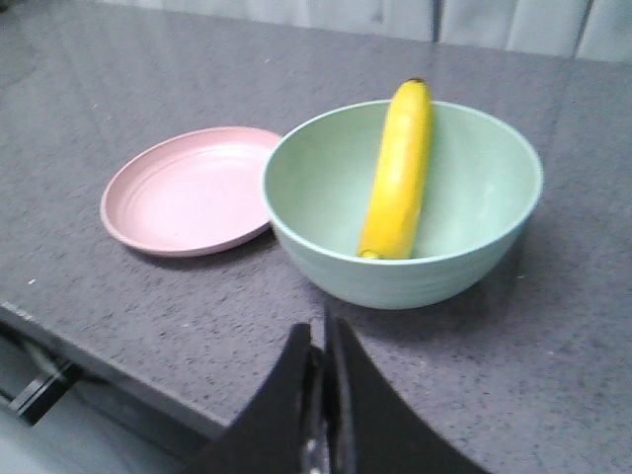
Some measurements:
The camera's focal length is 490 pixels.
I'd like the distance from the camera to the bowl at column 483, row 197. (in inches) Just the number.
15.6
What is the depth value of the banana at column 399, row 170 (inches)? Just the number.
14.7
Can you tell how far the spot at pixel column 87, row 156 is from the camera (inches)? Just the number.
23.3
